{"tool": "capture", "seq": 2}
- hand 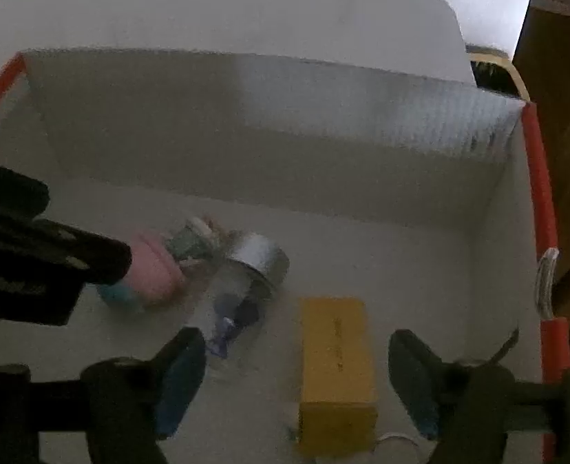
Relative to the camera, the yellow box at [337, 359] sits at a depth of 204 mm.
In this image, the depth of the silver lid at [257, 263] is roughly 248 mm.
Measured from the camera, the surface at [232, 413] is 235 mm away.
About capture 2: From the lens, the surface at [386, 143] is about 254 mm away.
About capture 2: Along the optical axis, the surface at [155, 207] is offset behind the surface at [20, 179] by 107 mm.
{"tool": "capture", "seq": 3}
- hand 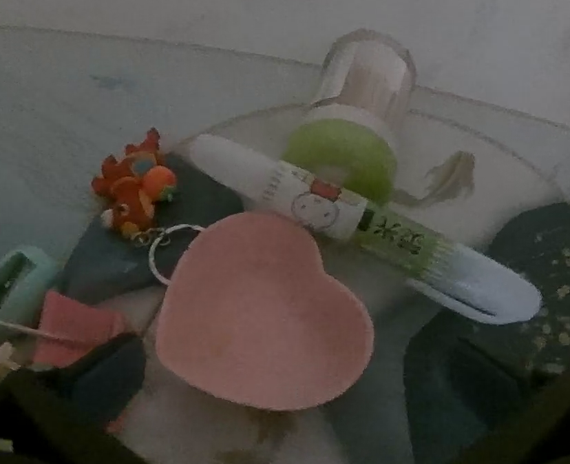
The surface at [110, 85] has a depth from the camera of 273 mm.
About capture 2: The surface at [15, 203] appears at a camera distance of 205 mm.
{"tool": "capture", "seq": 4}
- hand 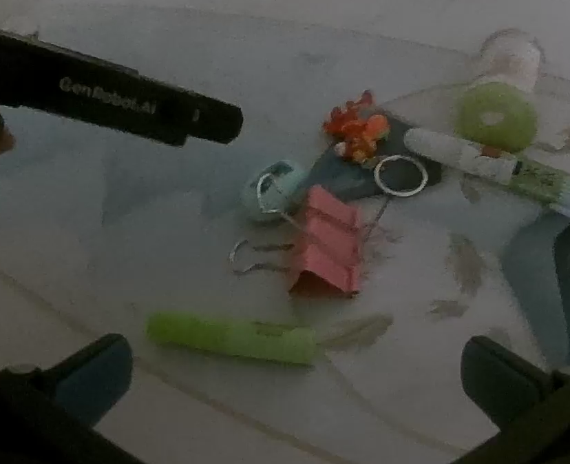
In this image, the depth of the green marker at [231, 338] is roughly 233 mm.
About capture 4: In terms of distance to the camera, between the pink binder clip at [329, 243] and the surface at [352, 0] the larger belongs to the surface at [352, 0].
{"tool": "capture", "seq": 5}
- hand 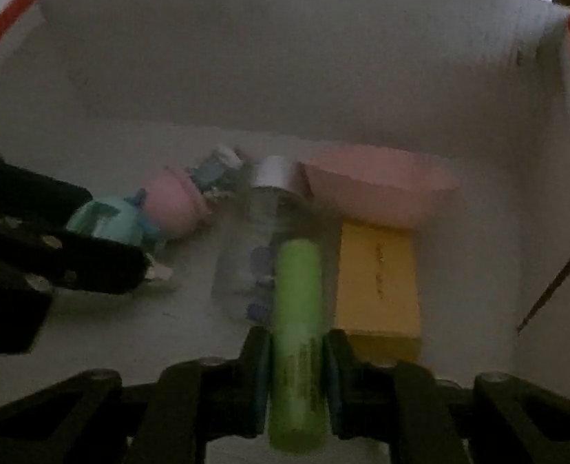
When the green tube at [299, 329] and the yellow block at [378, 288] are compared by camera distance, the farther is the yellow block.
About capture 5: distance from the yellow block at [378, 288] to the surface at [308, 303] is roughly 48 mm
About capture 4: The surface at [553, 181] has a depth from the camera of 245 mm.
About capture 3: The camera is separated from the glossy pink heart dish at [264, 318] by 167 mm.
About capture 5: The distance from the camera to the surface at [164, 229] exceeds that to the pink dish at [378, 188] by 35 mm.
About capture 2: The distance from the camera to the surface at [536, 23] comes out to 1831 mm.
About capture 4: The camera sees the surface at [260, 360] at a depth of 232 mm.
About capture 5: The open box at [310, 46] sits 236 mm from the camera.
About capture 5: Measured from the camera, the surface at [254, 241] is 225 mm away.
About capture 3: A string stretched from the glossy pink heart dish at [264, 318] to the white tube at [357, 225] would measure 45 mm.
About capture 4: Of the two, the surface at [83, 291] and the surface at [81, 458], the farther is the surface at [83, 291].
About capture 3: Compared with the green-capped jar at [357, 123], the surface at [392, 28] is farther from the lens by 107 mm.
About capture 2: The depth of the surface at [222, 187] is 306 mm.
